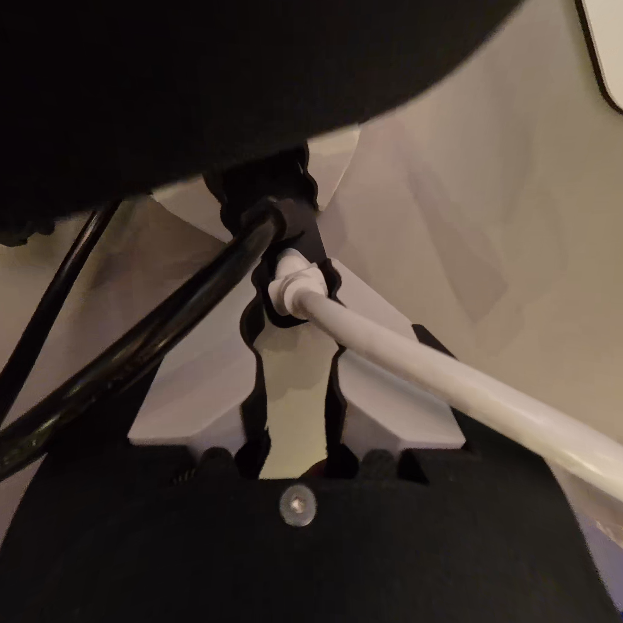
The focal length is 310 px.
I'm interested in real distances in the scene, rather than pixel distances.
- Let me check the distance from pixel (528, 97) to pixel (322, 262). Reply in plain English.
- About 5.7 in.
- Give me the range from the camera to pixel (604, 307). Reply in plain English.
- The camera is 7.4 in from pixel (604, 307).
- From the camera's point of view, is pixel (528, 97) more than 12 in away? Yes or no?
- no
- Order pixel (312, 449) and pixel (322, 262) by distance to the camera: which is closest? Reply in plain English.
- The nearer one is pixel (322, 262).
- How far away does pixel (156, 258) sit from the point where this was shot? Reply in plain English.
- Roughly 6.9 in from the viewpoint.
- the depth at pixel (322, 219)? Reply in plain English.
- 6.8 in from the camera.
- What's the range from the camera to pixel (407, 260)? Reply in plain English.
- About 7.1 in from the camera.
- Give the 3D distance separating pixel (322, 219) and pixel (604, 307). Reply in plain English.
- Close to 6.7 in.
